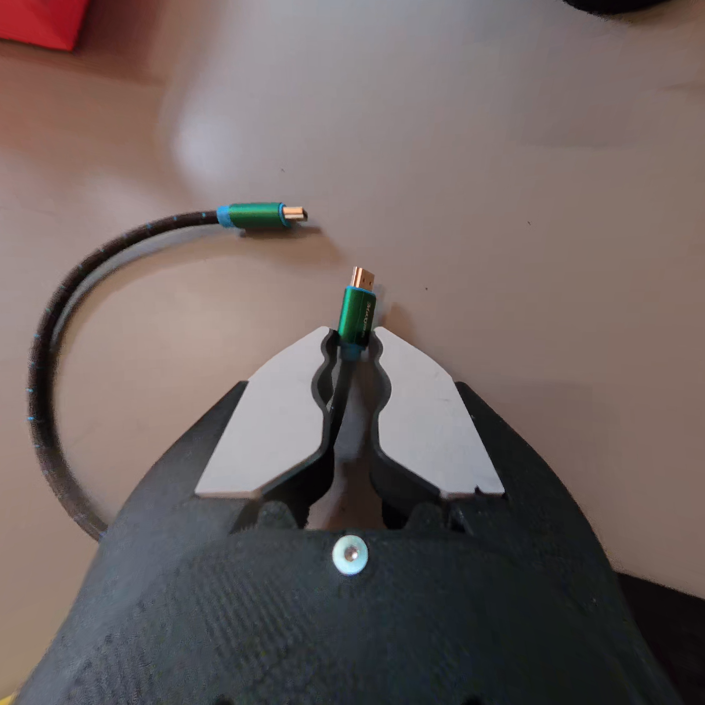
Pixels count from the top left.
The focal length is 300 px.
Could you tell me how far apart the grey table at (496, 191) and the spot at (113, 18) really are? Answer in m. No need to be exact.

0.24

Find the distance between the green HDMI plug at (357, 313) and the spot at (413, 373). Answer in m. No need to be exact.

0.05

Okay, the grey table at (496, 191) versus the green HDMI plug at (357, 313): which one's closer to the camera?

green HDMI plug

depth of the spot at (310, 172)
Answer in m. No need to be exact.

0.16

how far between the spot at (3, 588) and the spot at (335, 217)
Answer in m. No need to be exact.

0.25

